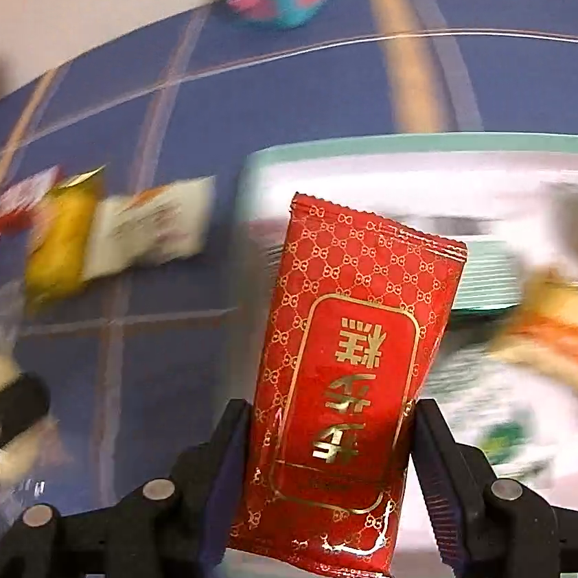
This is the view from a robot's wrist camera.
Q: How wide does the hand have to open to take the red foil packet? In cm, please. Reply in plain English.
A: About 4.5 centimeters.
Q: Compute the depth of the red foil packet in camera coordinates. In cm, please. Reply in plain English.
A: That's 11.8 centimeters.
